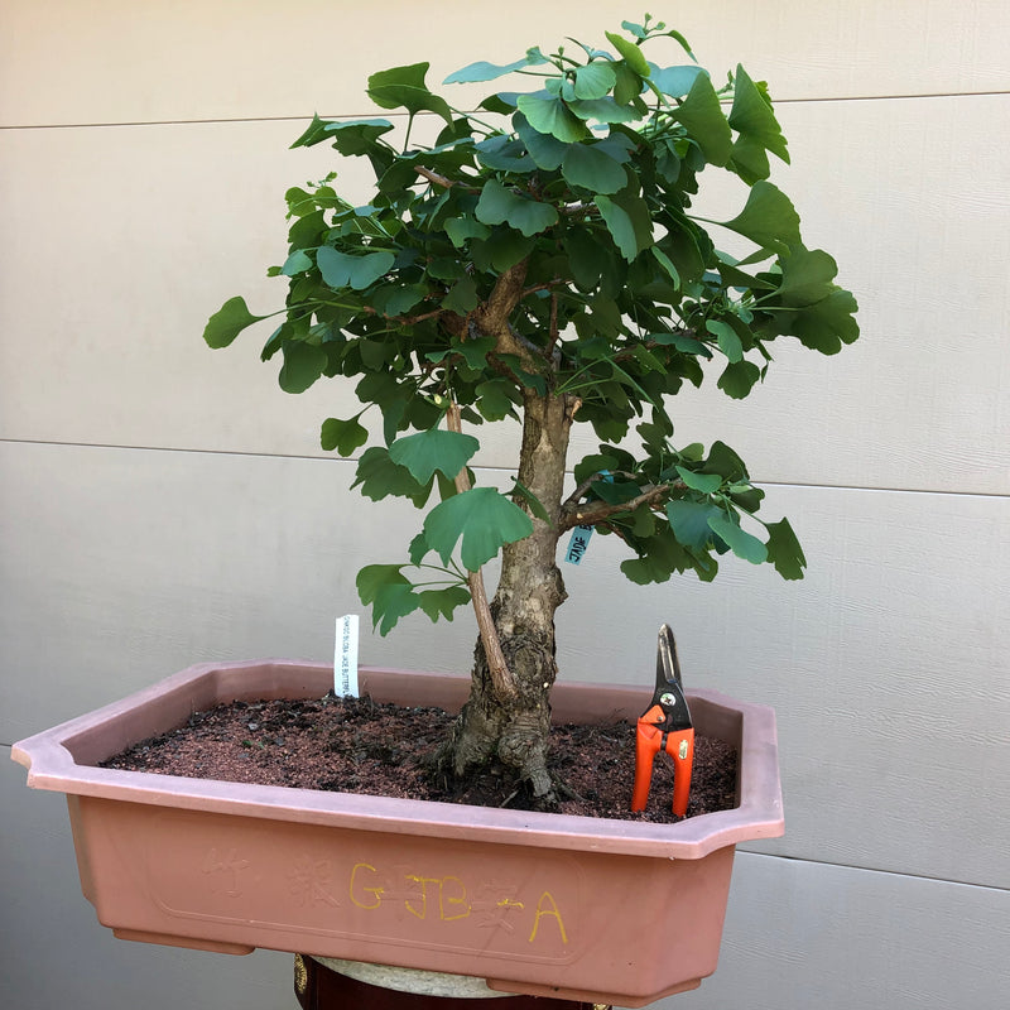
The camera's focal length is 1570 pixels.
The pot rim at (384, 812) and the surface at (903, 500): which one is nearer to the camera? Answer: The pot rim at (384, 812).
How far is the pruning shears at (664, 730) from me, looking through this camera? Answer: About 148 centimeters.
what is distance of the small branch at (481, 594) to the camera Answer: About 148 centimeters.
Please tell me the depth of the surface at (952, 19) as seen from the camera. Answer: About 198 centimeters.
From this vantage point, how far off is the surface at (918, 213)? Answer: About 201 centimeters.
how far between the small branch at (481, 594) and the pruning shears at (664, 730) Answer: About 22 centimeters.
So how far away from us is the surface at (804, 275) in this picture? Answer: About 139 centimeters.
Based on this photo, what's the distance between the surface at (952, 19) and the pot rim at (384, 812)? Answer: About 127 centimeters.
